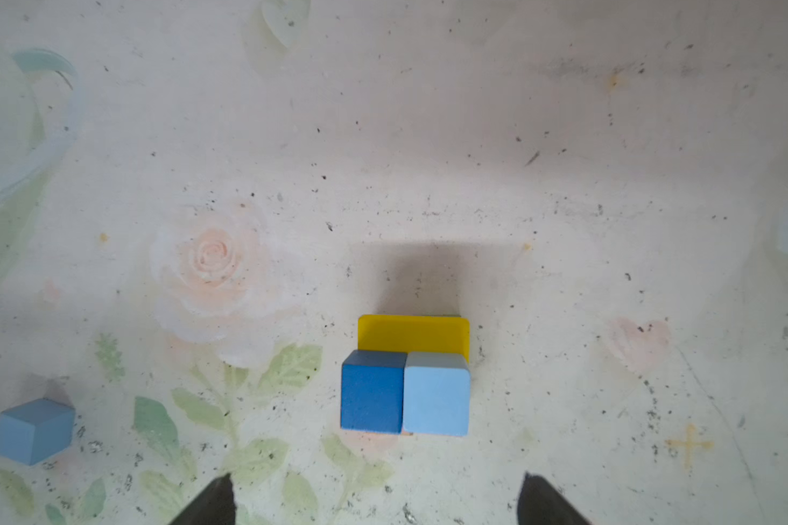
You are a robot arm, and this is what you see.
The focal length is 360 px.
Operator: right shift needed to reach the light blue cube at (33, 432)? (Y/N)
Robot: N
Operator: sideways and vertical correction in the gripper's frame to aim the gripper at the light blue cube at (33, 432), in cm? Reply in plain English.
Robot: The gripper should go 23.8 cm to the left and 10.8 cm down.
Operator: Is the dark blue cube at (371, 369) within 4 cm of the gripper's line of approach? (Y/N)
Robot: Y
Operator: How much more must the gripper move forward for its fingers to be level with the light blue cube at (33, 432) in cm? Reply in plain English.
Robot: Approximately 12.5 cm.
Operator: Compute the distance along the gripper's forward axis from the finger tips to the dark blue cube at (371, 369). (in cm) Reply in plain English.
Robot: That'd be 7.1 cm.
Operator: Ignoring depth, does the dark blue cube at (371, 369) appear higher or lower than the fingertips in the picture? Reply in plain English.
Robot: In the picture, the dark blue cube at (371, 369) appears higher than the fingertips.
